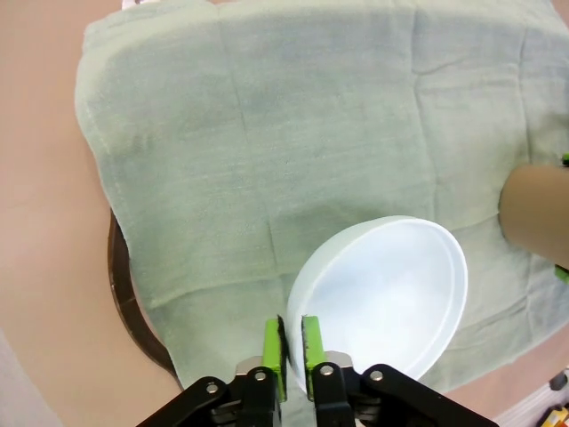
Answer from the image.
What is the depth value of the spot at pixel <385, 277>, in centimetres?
The spot at pixel <385, 277> sits about 16.6 centimetres away.
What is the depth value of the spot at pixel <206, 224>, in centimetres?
The spot at pixel <206, 224> sits about 18.4 centimetres away.
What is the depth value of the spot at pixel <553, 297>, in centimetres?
The spot at pixel <553, 297> sits about 26.2 centimetres away.
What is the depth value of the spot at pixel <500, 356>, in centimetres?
The spot at pixel <500, 356> sits about 26.7 centimetres away.
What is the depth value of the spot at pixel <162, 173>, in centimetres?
The spot at pixel <162, 173> sits about 17.2 centimetres away.
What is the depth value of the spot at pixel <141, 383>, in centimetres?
The spot at pixel <141, 383> sits about 20.8 centimetres away.
